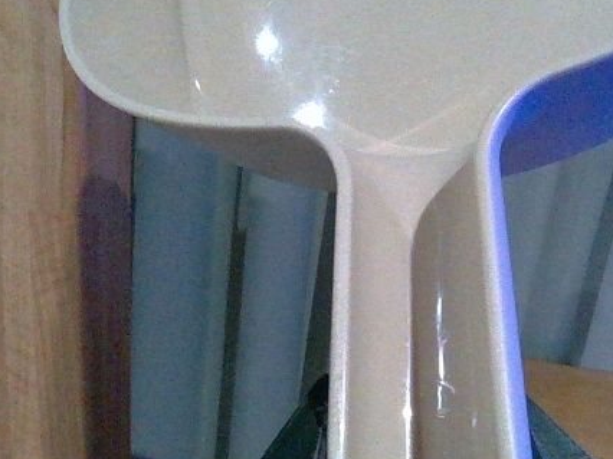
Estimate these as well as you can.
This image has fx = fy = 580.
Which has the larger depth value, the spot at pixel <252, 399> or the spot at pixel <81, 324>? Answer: spot at pixel <252, 399>
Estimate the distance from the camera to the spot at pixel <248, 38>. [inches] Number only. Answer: 8.6
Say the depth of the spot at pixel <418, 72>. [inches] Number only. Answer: 7.4
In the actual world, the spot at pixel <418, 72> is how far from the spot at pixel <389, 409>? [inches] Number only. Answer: 5.2
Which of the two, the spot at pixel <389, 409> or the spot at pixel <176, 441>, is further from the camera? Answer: spot at pixel <176, 441>
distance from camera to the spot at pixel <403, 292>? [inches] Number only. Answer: 3.9
